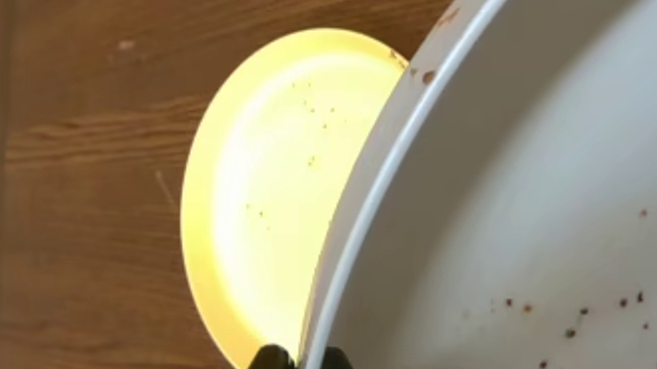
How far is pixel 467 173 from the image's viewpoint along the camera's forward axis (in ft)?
0.337

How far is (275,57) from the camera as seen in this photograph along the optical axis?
1.135 ft

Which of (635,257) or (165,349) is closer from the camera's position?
(635,257)

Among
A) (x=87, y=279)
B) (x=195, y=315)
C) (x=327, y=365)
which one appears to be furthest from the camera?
(x=87, y=279)

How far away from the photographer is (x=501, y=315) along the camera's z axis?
116mm

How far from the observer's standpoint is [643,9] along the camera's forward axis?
105 millimetres

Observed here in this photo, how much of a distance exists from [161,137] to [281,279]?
143 millimetres

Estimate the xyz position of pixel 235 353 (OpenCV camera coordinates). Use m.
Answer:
(-0.050, 0.091, 0.353)

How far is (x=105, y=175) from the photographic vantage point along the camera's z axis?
0.474m

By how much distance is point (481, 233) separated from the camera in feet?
0.355

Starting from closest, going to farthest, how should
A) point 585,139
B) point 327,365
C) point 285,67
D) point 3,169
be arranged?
point 327,365
point 585,139
point 285,67
point 3,169

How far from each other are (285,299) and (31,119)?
332mm

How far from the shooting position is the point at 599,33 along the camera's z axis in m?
0.104

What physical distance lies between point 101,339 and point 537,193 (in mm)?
422

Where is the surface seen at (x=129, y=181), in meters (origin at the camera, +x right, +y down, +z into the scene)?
(-0.141, -0.002, 0.453)

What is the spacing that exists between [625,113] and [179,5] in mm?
366

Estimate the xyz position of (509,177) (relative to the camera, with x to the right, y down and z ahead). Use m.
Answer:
(0.029, -0.001, 0.107)

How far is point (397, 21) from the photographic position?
317 mm

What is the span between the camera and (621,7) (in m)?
0.103

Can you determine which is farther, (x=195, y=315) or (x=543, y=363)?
(x=195, y=315)

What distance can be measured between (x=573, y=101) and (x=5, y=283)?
1.873 ft

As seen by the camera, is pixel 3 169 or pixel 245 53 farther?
pixel 3 169

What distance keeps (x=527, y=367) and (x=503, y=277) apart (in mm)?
22
